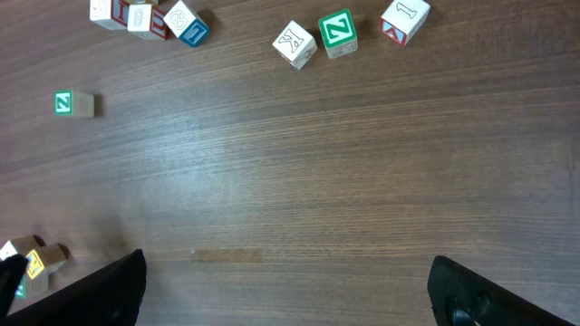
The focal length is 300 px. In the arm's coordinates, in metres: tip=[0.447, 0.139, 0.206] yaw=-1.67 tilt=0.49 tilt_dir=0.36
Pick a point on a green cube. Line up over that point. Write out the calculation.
Green cube: at (63, 103)
Where the gripper would land: (335, 198)
Offset right in the image ≈ -0.324 m
Offset up in the image ≈ 0.105 m
Image right, in the arm's axes = (cos(yaw), sin(yaw)) = (cos(-1.67), sin(-1.67)) = (-0.099, -0.995)
Image up, in the arm's axes = (-sin(yaw), cos(yaw)) = (0.995, -0.099)
Move = offset right * image right + offset up * image up = -0.324 * (-0.099, -0.995) + 0.105 * (0.995, -0.099) = (0.137, 0.312) m
Target = tip + move = (0.447, 0.139) + (0.137, 0.312) = (0.584, 0.451) m
Length of the move = sqrt(0.137^2 + 0.312^2) = 0.341 m
Lined up before moving (within 0.02 m)? 0.341 >= 0.02, so no
